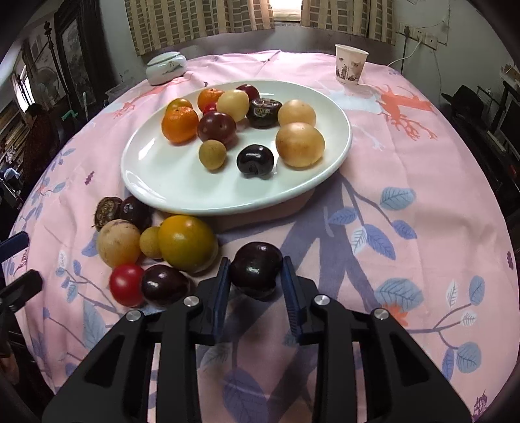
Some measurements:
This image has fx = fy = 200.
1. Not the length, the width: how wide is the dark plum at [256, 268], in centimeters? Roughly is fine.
3 cm, roughly.
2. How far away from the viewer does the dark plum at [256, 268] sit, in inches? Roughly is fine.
4 in from the camera.
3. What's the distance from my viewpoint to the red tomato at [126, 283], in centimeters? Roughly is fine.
11 cm from the camera.
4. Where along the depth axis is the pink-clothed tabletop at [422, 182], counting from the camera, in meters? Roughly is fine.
The camera is 0.15 m from the pink-clothed tabletop at [422, 182].
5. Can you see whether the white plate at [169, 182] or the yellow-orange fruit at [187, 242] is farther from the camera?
The white plate is the farther one.
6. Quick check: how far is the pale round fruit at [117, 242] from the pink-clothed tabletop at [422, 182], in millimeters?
roughly 281 mm
